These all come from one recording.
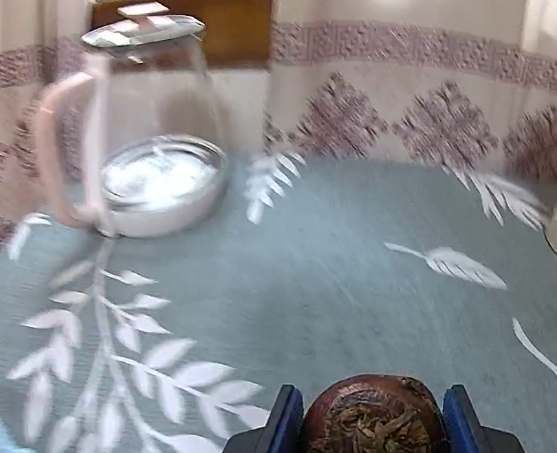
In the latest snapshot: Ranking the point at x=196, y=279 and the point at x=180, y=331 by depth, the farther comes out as the point at x=196, y=279.
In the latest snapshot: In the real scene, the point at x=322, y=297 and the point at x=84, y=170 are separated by 0.242 m, point to point.
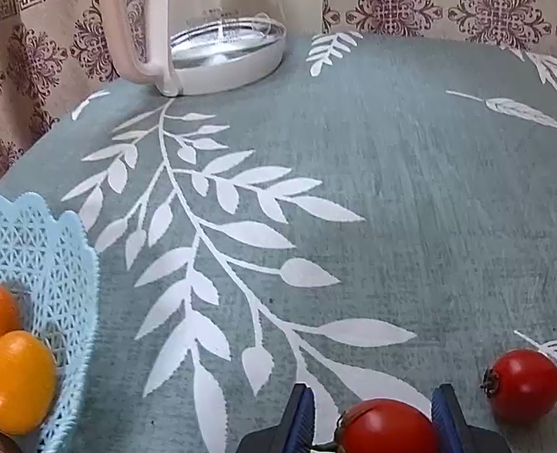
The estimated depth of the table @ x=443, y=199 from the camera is 0.242 m.
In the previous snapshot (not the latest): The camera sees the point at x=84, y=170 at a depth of 0.359 m.
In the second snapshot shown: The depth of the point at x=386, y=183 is 0.258 m.
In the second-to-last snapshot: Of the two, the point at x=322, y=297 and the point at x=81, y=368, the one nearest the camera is the point at x=81, y=368.
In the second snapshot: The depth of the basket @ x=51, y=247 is 0.198 m.
